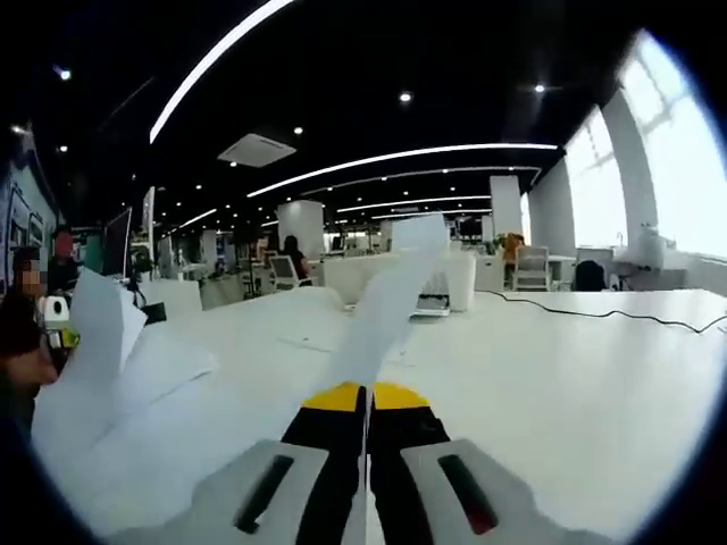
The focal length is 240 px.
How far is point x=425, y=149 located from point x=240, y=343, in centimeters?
Approximately 417.0 centimeters
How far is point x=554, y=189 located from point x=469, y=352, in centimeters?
Approximately 529.2 centimeters
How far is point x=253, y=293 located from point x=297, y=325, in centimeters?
Approximately 433.8 centimeters
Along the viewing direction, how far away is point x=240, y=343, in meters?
Approximately 0.445 meters
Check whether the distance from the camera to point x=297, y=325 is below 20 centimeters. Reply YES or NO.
NO
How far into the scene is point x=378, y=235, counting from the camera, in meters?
Approximately 4.996 meters
